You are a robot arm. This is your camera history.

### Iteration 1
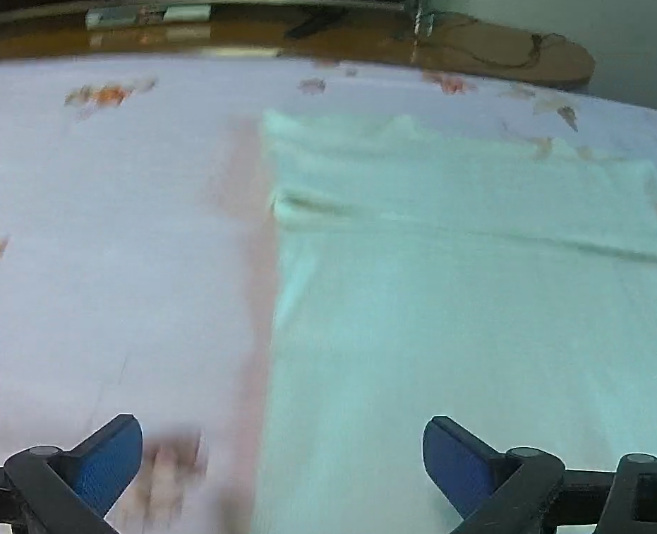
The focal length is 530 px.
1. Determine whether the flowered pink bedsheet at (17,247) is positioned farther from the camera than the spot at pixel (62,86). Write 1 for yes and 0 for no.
0
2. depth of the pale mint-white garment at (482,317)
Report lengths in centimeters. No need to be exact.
30 centimeters

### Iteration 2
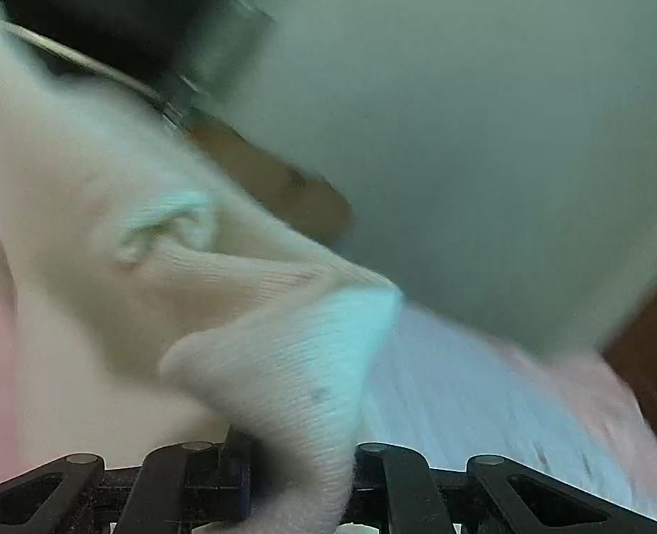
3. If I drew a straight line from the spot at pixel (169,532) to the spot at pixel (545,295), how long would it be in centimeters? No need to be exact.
173 centimeters
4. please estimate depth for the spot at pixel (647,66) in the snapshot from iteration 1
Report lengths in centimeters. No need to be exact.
123 centimeters
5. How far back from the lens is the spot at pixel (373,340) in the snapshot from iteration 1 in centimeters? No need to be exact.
28 centimeters

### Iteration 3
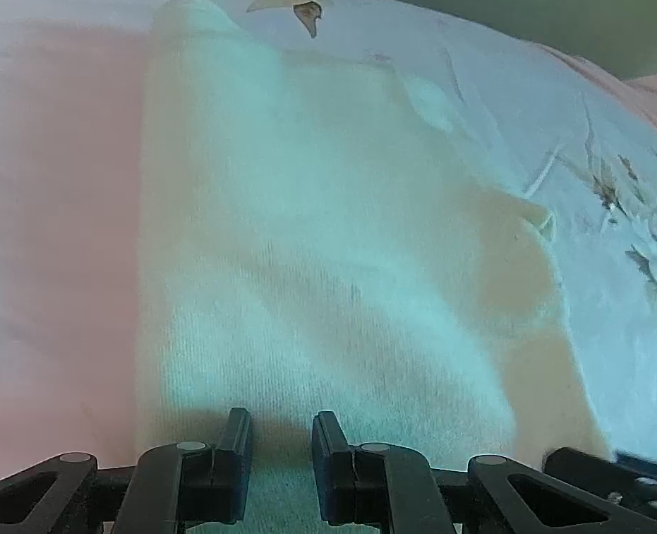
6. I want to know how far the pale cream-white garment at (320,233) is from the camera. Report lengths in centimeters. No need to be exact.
19 centimeters
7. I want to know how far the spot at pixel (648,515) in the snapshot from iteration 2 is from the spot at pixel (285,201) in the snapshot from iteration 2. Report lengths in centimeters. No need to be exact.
81 centimeters
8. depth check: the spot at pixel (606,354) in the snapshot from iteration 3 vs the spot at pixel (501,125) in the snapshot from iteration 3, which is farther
the spot at pixel (501,125) in the snapshot from iteration 3
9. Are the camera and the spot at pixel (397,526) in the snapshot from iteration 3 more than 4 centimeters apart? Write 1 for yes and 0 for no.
1
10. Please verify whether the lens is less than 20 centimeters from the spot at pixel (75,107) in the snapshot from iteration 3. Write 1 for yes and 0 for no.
0
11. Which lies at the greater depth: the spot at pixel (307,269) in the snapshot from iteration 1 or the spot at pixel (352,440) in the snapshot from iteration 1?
the spot at pixel (307,269) in the snapshot from iteration 1
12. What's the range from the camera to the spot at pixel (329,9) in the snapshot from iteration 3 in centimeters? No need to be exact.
43 centimeters
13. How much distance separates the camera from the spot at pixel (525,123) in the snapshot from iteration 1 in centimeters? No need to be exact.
55 centimeters
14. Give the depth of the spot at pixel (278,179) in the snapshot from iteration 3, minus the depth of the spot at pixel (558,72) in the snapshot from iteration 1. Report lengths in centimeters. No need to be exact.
-79 centimeters
